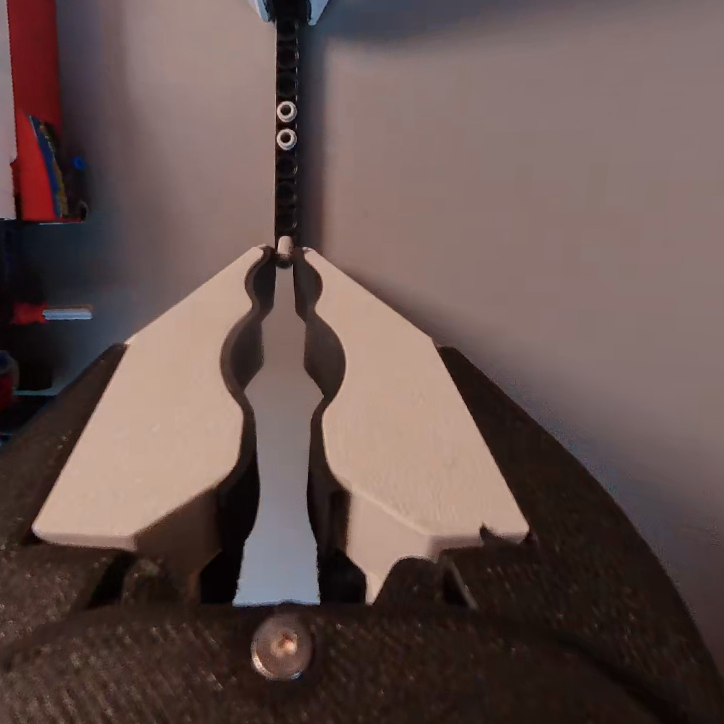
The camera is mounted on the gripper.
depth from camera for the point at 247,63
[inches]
About 5.8 inches.
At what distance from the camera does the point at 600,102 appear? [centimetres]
About 15.1 centimetres.
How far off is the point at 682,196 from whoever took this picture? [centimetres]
About 15.7 centimetres.
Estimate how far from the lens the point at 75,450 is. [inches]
About 2.8 inches.
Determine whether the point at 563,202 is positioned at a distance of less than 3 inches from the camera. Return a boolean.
False
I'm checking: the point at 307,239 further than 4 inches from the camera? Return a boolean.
True
